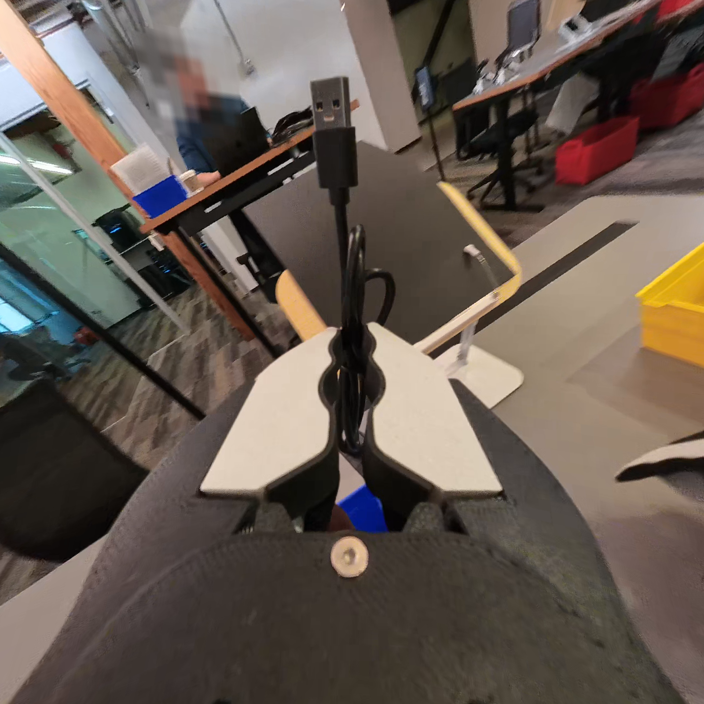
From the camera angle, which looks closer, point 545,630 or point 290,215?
point 545,630

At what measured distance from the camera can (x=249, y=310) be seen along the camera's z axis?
11.623 feet

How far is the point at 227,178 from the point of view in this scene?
53.49 inches

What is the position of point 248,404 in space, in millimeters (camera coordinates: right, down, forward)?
(-29, 15, 84)

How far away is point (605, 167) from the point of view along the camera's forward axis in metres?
2.226

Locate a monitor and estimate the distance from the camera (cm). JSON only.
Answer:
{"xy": [400, 236], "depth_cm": 47.9}

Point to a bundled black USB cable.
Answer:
[352,289]

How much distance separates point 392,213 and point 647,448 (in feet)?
1.572

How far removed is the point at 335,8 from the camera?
362.6cm

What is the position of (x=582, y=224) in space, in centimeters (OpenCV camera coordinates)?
(59.4, -32.9, 76.1)

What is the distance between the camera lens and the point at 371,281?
46.0 centimetres

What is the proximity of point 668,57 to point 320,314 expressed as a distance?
430.1 centimetres

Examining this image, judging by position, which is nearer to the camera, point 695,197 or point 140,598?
point 140,598

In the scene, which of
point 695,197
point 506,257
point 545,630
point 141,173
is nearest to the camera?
point 545,630

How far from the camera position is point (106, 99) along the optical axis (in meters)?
2.767

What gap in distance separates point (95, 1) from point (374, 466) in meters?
3.667

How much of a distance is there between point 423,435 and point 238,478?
0.147ft

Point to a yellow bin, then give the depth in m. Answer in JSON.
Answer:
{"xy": [674, 312], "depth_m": 0.386}

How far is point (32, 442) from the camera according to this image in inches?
34.03

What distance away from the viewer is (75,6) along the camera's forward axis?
2.452 metres
